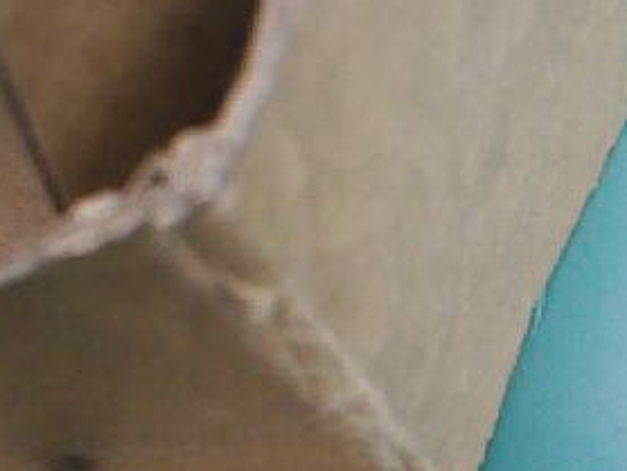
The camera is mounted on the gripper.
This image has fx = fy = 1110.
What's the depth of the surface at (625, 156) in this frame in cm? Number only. 24
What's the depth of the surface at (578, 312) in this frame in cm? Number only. 24
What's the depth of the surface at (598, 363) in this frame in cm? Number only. 23
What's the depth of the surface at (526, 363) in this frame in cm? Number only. 24
